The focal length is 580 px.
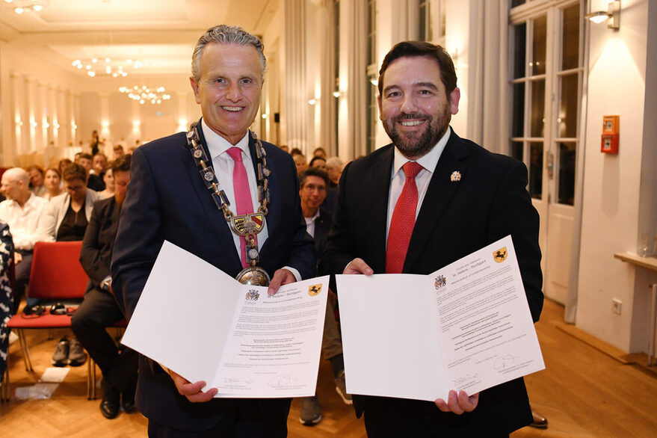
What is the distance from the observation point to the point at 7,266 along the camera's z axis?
3.83 meters

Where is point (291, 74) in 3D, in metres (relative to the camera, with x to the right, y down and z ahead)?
(-1.01, -3.91, 15.66)

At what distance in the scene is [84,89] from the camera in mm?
30734

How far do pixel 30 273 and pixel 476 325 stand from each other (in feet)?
14.8

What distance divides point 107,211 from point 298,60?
11.6 metres

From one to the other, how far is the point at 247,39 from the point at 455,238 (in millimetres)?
844

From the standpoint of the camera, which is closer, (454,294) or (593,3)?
(454,294)

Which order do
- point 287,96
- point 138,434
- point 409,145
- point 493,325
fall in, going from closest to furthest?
point 493,325 < point 409,145 < point 138,434 < point 287,96

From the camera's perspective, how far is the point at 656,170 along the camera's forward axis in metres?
4.28

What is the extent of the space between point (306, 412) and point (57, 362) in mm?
2218

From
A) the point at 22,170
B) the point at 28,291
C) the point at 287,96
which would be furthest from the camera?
the point at 287,96

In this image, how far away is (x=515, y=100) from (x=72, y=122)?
28751 mm

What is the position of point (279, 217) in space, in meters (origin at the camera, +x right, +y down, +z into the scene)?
(-0.15, 0.00, 1.83)

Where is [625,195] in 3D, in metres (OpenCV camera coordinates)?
(2.29, -0.18, 4.46)

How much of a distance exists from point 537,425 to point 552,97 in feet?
11.7

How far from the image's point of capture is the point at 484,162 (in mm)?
1694

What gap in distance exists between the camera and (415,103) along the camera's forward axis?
5.47 ft

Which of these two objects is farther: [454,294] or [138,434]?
[138,434]

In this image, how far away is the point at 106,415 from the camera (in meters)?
3.73

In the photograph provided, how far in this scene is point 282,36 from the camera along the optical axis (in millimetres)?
15789

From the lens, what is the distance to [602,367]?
4.29 m

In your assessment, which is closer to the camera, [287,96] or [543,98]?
[543,98]

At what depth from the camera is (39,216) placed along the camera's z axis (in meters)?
5.49
